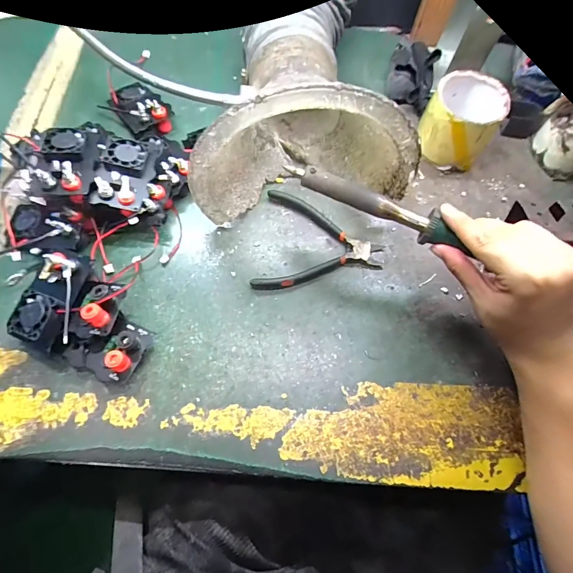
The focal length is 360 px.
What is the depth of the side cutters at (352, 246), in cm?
40.0
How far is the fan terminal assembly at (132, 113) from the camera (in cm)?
44.4
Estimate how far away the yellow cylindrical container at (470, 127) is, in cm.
43.5
